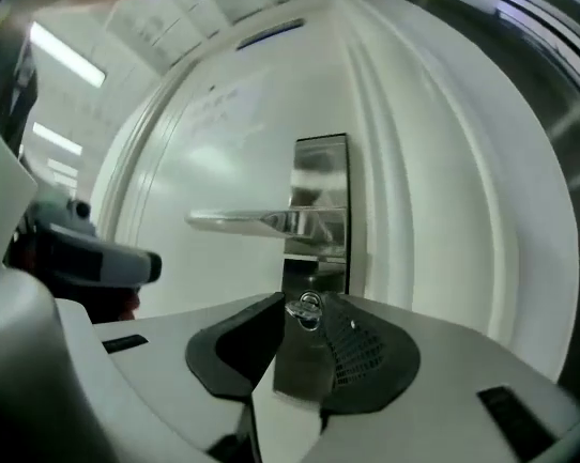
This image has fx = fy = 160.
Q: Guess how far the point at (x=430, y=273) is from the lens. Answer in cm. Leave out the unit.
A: 9.7
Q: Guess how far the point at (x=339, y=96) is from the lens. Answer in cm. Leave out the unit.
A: 19.3
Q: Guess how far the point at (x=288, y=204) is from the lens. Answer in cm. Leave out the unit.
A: 19.3
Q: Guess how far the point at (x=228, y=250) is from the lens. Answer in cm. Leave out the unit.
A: 21.5
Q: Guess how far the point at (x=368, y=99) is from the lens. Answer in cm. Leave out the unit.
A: 14.4
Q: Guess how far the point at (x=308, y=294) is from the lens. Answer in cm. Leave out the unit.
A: 15.5
